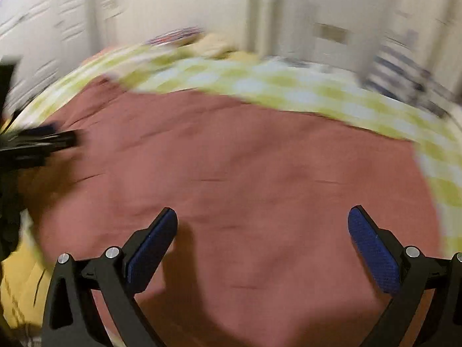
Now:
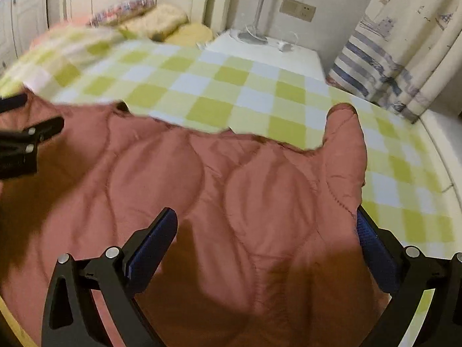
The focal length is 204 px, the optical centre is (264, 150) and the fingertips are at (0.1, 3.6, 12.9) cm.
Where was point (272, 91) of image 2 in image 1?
[309, 90]
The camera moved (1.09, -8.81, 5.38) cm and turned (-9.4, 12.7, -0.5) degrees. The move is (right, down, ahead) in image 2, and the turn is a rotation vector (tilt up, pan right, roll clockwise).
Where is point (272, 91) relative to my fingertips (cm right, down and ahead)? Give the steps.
In image 1: (309, 90)
Lens distortion: too large to triangulate
Depth ≈ 35.2 cm
Right of the camera ≈ 1.4 cm
Down from the camera ≈ -10.5 cm
From the fingertips = (right, down, depth) − fingertips = (1.4, -10.5, 35.2) − (0.1, 3.6, 12.9) = (1.3, -14.1, 22.3) cm
Between the fingers? no
